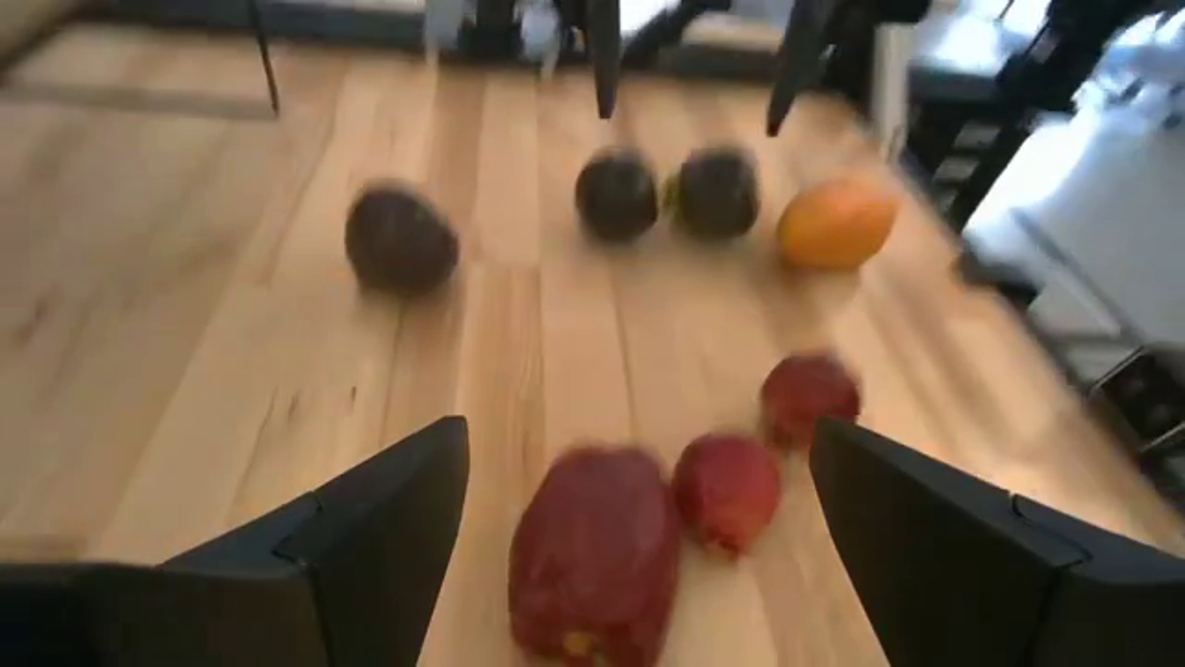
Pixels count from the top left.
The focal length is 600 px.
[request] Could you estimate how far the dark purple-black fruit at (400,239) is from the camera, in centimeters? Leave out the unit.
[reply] 31.4
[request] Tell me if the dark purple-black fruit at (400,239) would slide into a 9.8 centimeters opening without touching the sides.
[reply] Yep.
